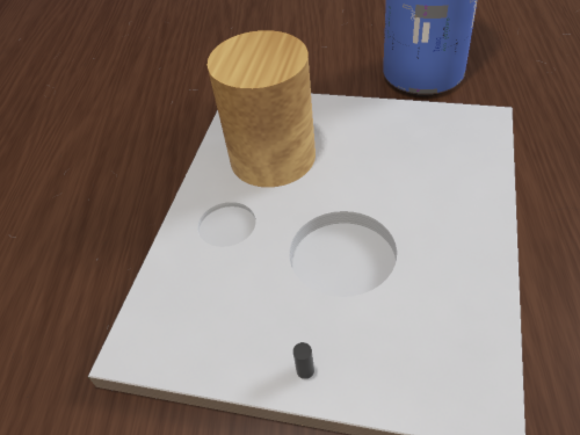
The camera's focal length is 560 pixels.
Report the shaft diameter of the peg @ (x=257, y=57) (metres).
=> 0.049 m
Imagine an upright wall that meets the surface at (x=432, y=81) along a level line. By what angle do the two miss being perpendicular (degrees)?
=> 90 deg
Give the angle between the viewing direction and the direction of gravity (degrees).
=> 41 deg
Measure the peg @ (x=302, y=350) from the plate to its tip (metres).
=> 0.017 m
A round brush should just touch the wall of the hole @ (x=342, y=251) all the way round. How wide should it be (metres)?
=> 0.052 m
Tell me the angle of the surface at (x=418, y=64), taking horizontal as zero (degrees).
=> 90 deg
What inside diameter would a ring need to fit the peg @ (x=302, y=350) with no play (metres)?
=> 0.008 m
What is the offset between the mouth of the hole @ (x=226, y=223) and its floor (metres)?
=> 0.004 m
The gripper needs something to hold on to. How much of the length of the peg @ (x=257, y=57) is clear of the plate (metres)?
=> 0.064 m
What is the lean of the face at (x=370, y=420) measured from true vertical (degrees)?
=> 89 deg
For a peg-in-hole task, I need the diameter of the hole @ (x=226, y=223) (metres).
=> 0.030 m
